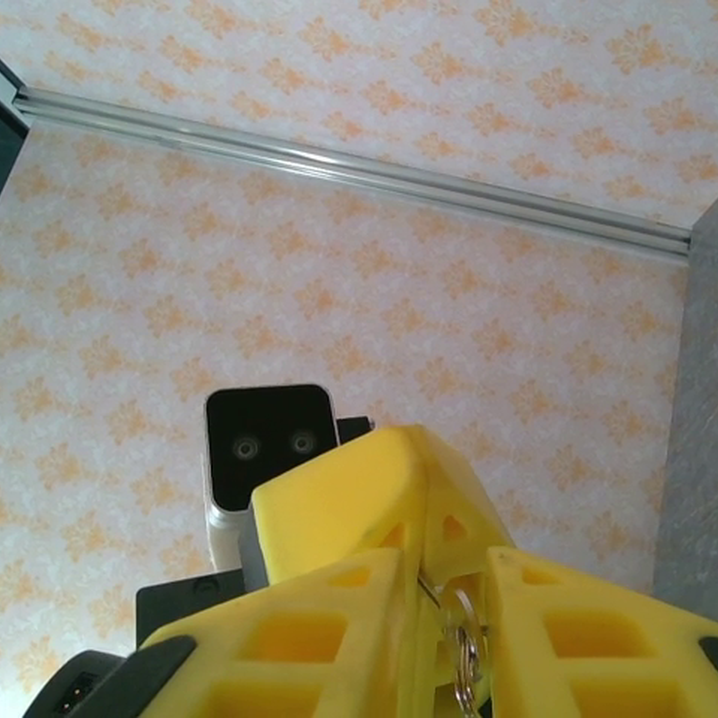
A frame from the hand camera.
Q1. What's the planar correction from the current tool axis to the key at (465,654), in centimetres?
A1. 0.4 cm right / 2.7 cm down.

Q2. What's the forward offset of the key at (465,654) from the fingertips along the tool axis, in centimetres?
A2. Approx. 0.6 cm.

